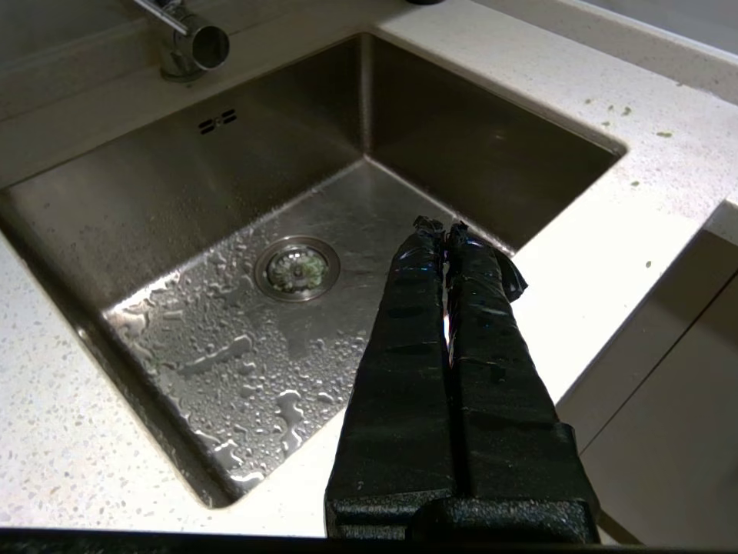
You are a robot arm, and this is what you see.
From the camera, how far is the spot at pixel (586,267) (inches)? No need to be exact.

16 inches

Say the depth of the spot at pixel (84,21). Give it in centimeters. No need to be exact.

55 centimeters

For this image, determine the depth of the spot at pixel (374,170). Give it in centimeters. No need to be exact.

81 centimeters

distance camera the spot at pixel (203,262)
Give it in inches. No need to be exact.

27 inches

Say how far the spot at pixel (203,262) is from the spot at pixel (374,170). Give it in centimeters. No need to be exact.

30 centimeters

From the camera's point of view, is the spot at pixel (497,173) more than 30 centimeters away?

Yes

